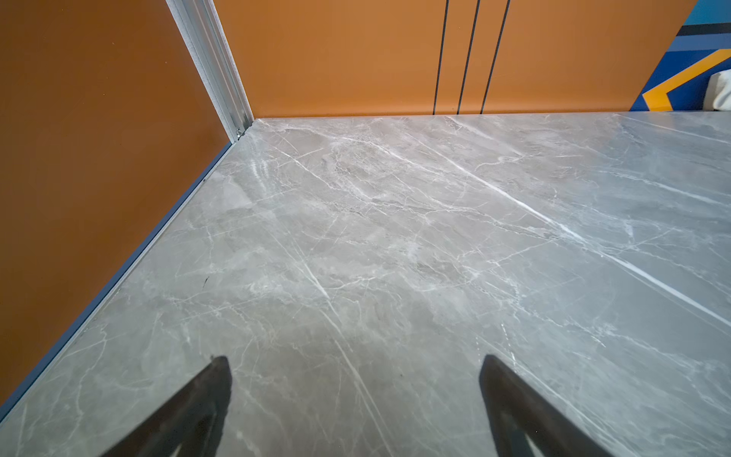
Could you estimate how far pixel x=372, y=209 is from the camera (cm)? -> 26.1 centimeters.
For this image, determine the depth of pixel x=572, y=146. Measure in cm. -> 29.8 centimeters.
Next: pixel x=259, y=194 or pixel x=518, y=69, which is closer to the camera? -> Pixel x=259, y=194.
